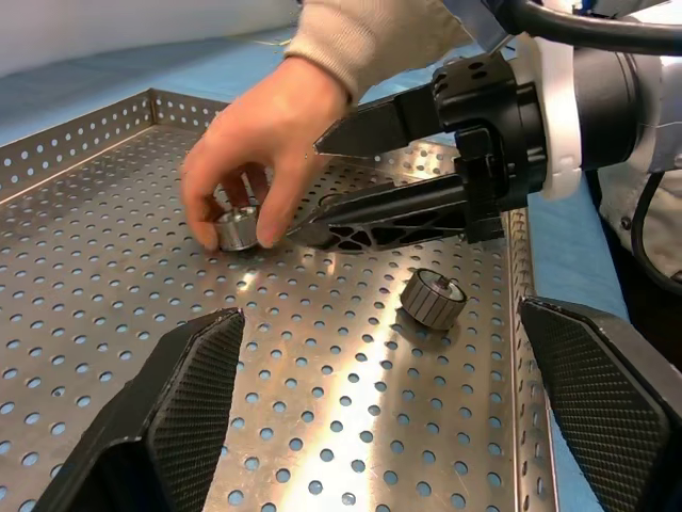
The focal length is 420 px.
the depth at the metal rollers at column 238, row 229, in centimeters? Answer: About 27.9 cm
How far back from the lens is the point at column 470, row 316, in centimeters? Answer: About 26.8 cm
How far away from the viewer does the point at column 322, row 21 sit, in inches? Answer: About 9.8 in
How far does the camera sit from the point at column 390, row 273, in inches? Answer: About 11.4 in
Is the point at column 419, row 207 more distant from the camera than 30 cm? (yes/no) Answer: No
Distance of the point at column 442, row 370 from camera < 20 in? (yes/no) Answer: Yes
